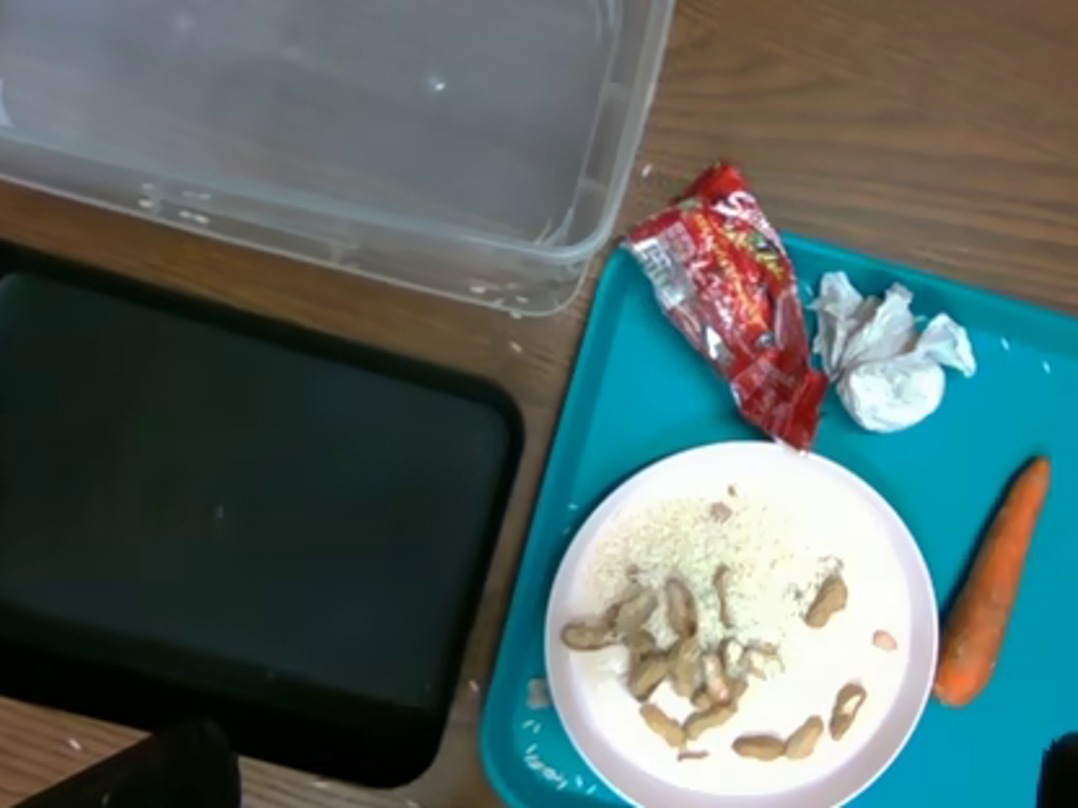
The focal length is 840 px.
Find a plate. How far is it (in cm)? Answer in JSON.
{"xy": [897, 635], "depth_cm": 40.8}
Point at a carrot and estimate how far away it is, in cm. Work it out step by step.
Location: (980, 583)
Edge pixels: (948, 705), (1030, 459)
Size in the image = sqrt((1030 - 948)**2 + (705 - 459)**2) = 259 px
True size ~ 12.7 cm
Depth = focal length * true size / size in the image = 840 * 12.7 / 259 = 41.2 cm
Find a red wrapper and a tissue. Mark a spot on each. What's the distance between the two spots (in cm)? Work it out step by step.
Red wrapper: pixel (734, 306), depth ~ 38.6 cm
Tissue: pixel (892, 361), depth ~ 38.8 cm
Difference in the image plane ~ 7.7 cm
Depth difference = 38.8 - 38.6 = 0.2 cm
Distance = sqrt(difference in the image plane**2 + depth difference**2) = sqrt(7.7**2 + 0.2**2) = 7.7 cm
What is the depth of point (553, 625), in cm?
39.4
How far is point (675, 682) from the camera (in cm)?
39.7
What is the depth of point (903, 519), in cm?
41.9
